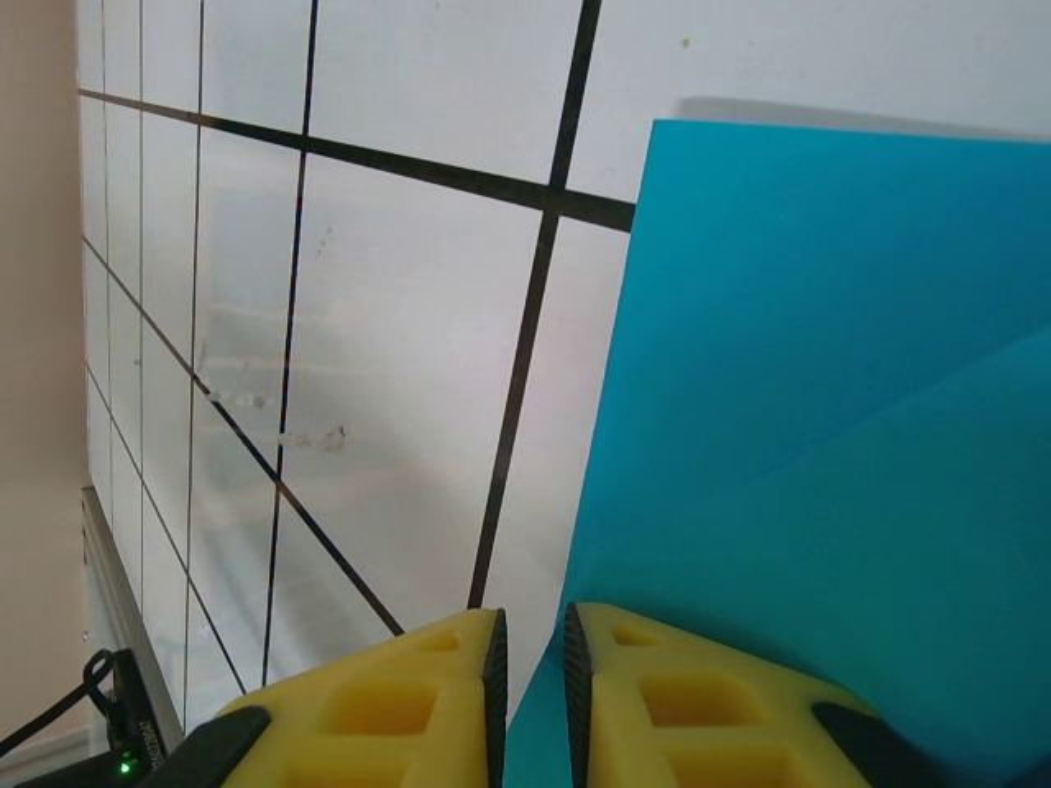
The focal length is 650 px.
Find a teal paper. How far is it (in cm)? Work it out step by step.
Position in the image: (818, 476)
Opposite edges: (807, 670), (842, 132)
Size in the image = sqrt((842 - 807)**2 + (670 - 132)**2) = 539 px
True size ~ 5.5 cm
Depth = focal length * true size / size in the image = 650 * 5.5 / 539 = 6.6 cm
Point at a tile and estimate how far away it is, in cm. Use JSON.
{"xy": [414, 270], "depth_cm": 13.3}
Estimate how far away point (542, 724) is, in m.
0.10
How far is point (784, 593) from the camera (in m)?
0.07
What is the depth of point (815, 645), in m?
0.07
